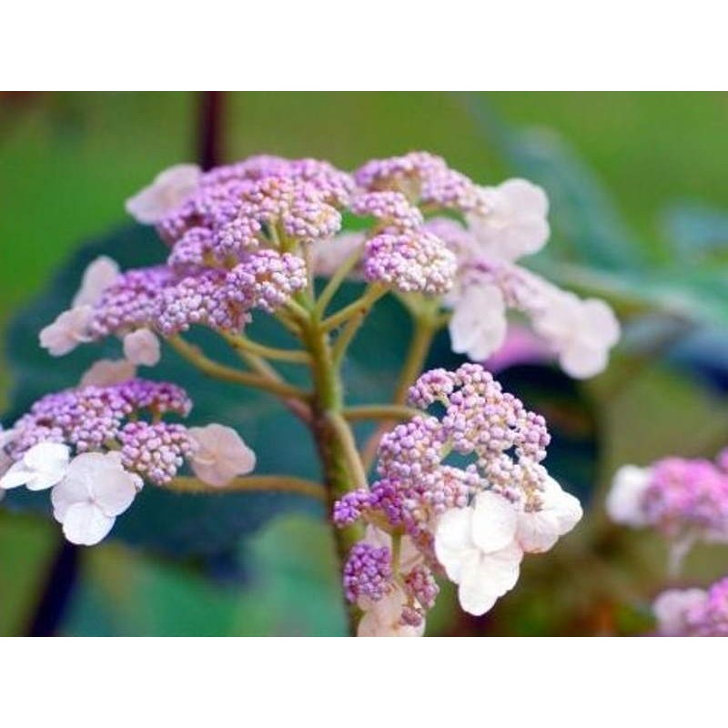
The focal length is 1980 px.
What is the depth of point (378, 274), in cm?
47.8
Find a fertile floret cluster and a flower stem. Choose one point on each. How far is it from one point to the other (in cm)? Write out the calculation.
Fertile floret cluster: pixel (456, 497), depth ≈ 44.2 cm
Flower stem: pixel (252, 486), depth ≈ 52.0 cm
Difference across the image ≈ 5.0 cm
Depth difference = 52.0 − 44.2 = 7.8 cm
Total distance = √(difference across the image² + depth difference²) = √(5.0² + 7.8²) = 9.3 cm
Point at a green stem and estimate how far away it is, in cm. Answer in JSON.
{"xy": [334, 437], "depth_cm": 50.6}
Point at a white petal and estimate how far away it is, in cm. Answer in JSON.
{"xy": [512, 220], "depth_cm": 55.1}
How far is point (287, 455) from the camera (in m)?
0.62
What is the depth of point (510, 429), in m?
0.46
